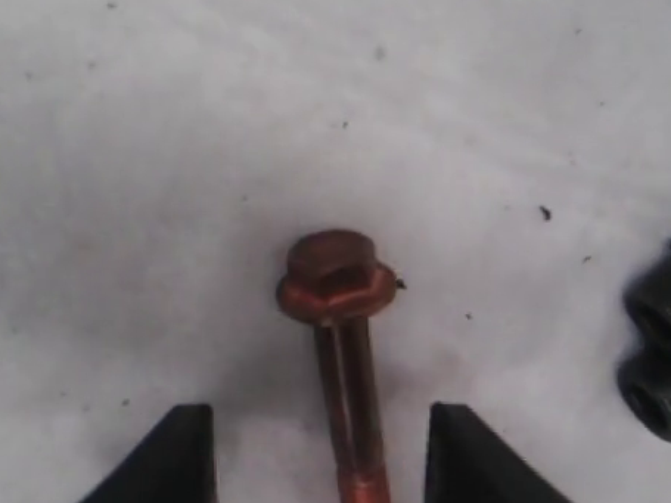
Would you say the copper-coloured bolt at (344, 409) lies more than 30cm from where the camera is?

No.

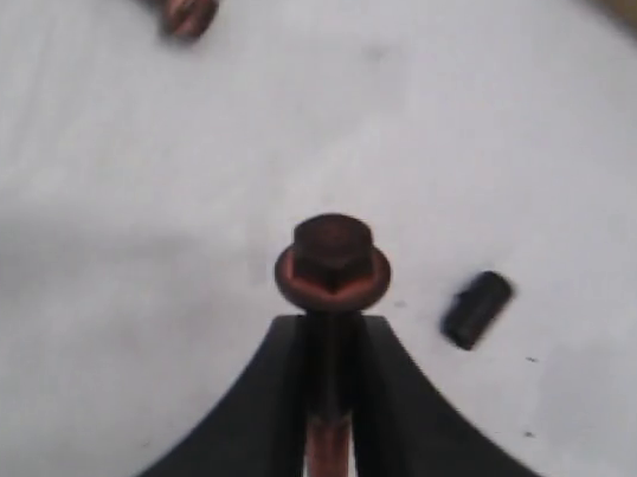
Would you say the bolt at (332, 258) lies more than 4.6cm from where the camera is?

Yes.

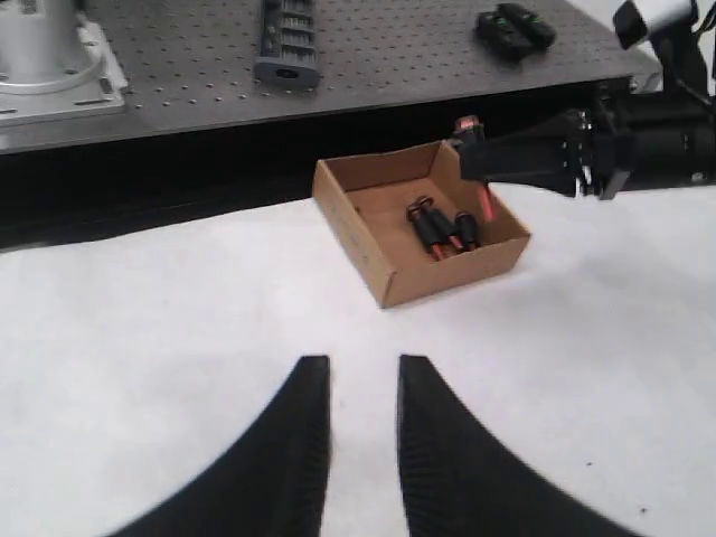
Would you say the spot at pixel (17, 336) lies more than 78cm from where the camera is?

No.

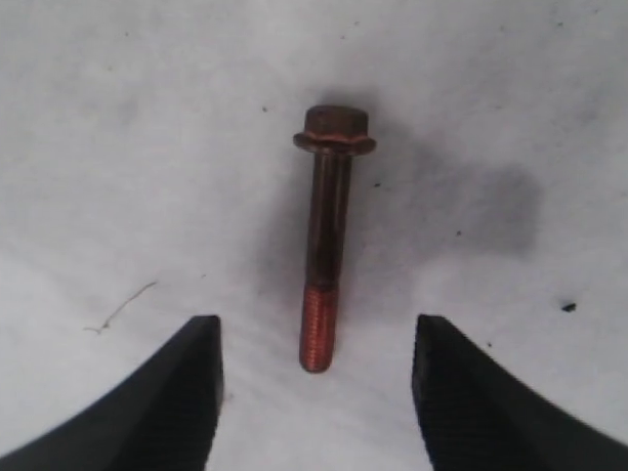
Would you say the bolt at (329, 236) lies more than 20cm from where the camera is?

No.

